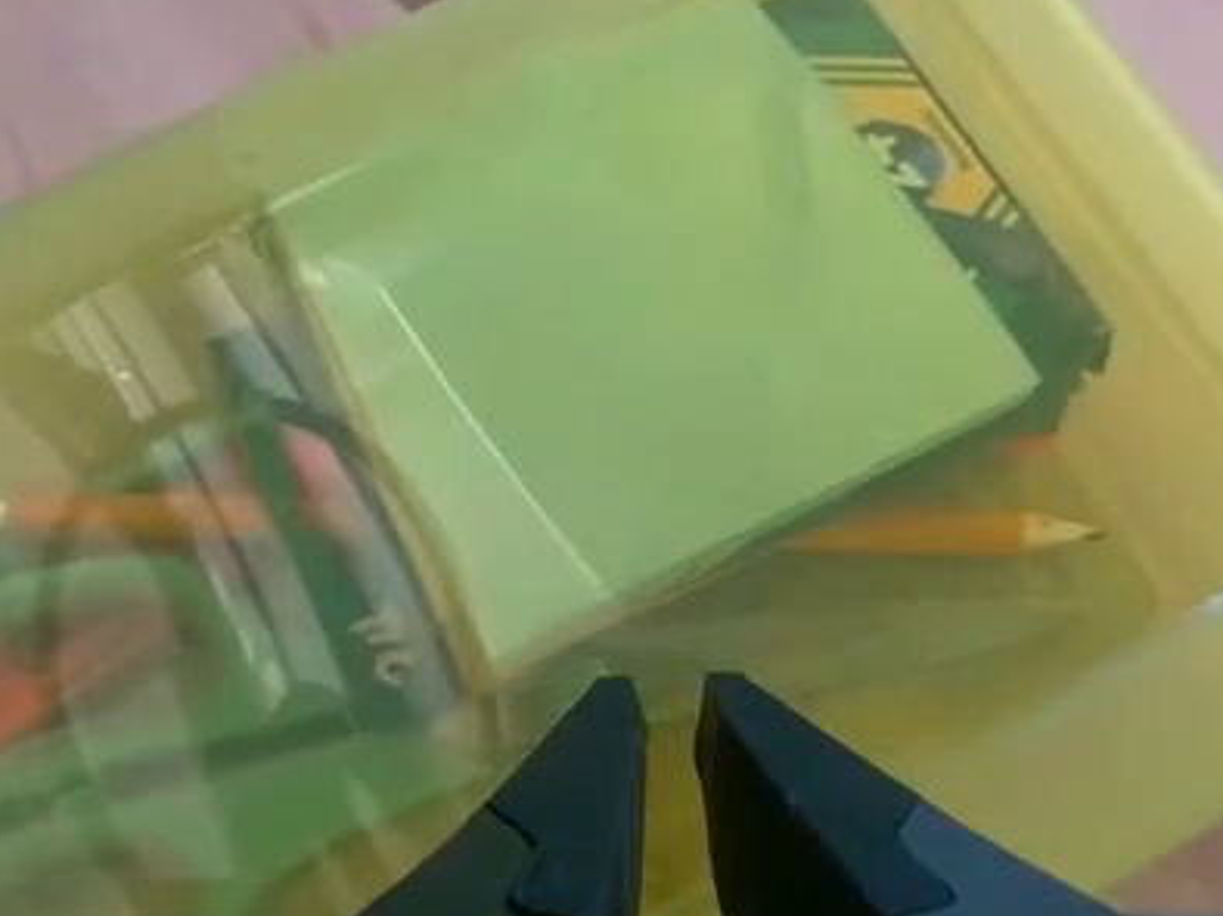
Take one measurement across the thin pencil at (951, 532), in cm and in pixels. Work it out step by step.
Real size ≈ 4.9 cm
Edge pixels: (811, 532), (1100, 532)
Size in pixels = 1100 − 811 = 289 px
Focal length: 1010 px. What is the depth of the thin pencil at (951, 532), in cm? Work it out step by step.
Depth = focal length × real size ÷ size in pixels = 1010 × 4.9 ÷ 289 = 17.1 cm
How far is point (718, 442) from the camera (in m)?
0.147
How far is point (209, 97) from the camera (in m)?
0.179
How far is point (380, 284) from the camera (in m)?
0.151
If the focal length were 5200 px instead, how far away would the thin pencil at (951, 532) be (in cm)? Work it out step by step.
Depth = focal length × real size ÷ size in pixels = 5200 × 4.9 ÷ 289 = 88.2 cm
